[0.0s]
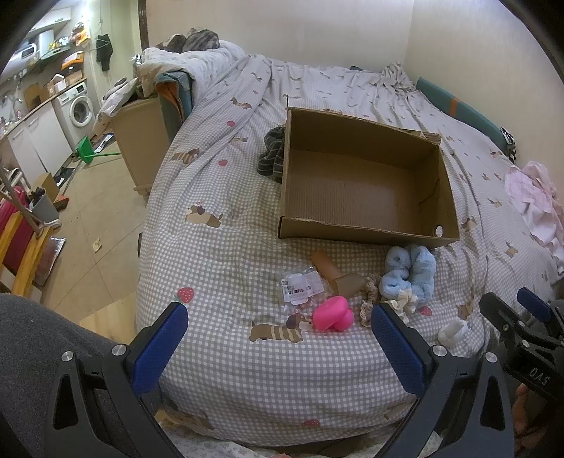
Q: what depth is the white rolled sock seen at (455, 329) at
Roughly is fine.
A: 0.20 metres.
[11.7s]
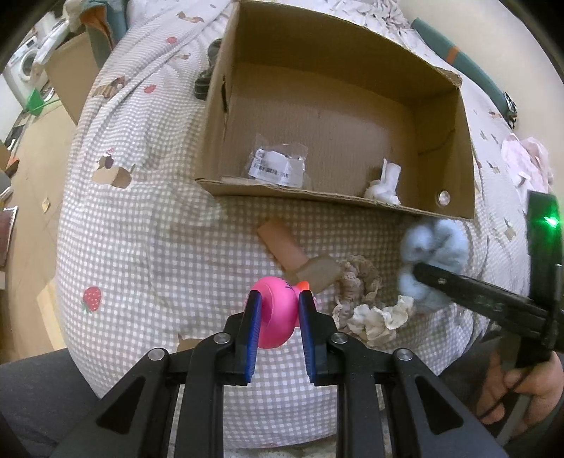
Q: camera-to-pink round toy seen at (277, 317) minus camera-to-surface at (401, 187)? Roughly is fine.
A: -0.14 metres.
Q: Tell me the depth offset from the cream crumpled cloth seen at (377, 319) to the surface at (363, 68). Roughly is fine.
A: 0.03 metres.
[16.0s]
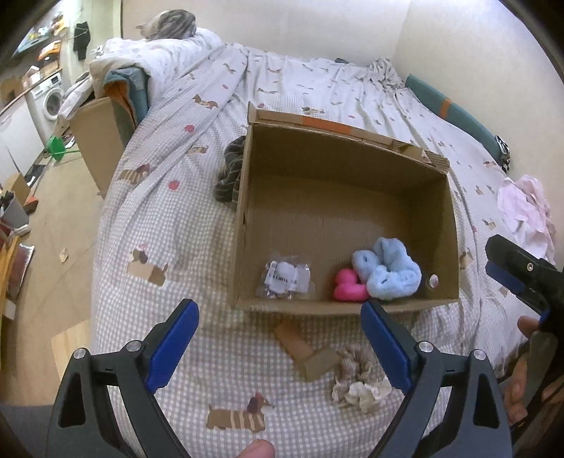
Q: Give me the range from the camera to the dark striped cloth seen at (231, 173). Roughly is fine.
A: 0.31 metres.
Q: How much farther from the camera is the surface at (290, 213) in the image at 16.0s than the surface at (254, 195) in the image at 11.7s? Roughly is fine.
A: 0.11 metres.
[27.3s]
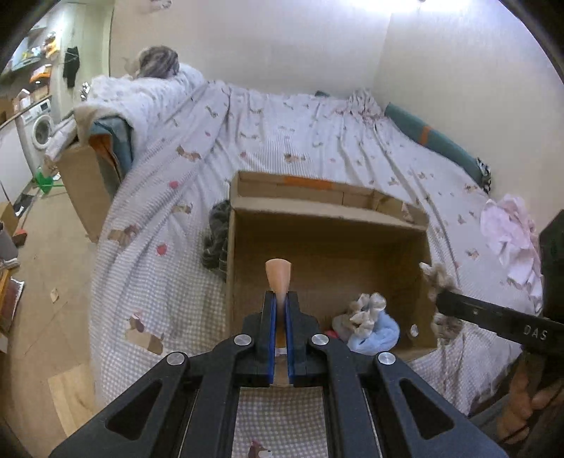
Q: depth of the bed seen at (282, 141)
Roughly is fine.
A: 0.70 metres.
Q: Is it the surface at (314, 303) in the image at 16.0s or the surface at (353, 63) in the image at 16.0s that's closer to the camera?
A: The surface at (314, 303) in the image at 16.0s.
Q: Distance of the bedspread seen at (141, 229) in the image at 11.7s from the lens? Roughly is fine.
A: 0.17 metres.
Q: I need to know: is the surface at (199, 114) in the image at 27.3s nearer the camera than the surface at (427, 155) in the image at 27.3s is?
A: Yes.
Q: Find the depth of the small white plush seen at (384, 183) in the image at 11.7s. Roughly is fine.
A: 0.23 metres.
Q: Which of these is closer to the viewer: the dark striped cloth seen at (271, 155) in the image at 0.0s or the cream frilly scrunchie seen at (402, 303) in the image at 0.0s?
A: The cream frilly scrunchie.
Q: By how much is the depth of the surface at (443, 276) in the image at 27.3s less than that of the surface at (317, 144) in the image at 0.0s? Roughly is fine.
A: 0.23 metres.
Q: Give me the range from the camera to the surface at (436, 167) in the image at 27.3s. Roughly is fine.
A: 0.88 metres.
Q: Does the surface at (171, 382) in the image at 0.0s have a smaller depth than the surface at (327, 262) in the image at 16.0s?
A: Yes.
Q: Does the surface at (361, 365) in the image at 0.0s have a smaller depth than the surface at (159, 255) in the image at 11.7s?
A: No.
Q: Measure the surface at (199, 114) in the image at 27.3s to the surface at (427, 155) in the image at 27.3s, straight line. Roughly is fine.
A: 1.16 metres.
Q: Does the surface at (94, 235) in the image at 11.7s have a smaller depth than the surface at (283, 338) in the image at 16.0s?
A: Yes.
